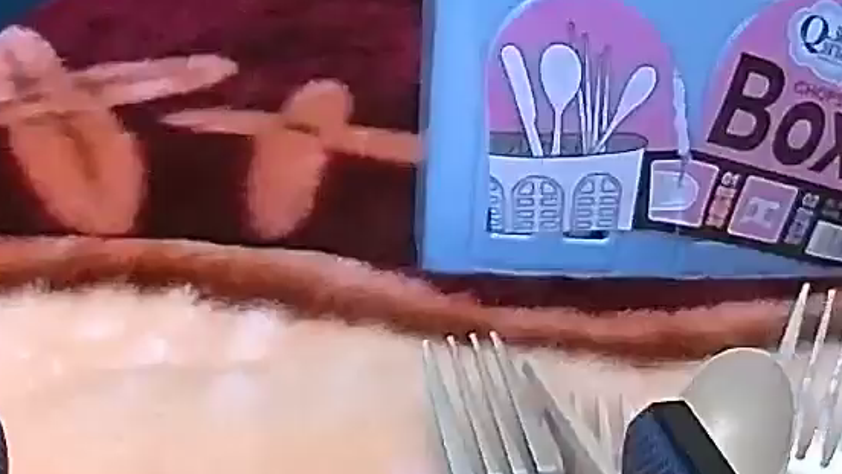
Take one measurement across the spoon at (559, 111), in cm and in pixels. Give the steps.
True size ~ 3.0 cm
Opposite edges: (559, 43), (559, 153)
Size in the image = 153 - 43 = 110 px
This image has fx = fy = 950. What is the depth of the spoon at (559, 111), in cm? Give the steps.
Distance = focal length * true size / size in the image = 950 * 3.0 / 110 = 25.9 cm
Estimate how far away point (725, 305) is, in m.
0.241
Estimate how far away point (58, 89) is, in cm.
38.3
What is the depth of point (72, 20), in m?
0.464
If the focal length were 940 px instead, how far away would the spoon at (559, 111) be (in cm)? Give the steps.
Distance = focal length * true size / size in the image = 940 * 3.0 / 110 = 25.6 cm
